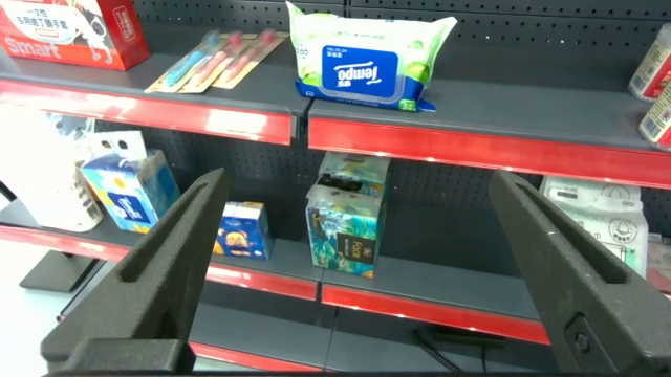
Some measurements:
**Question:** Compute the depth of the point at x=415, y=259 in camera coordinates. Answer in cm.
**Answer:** 77.2cm.

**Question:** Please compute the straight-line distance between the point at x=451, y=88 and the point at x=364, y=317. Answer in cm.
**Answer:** 76.0cm.

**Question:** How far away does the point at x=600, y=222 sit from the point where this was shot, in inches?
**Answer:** 27.1in.

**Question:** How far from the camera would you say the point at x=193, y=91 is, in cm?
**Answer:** 47.2cm.

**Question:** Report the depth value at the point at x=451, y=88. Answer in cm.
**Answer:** 49.7cm.

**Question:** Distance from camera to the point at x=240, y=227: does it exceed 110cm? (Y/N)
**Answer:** N.

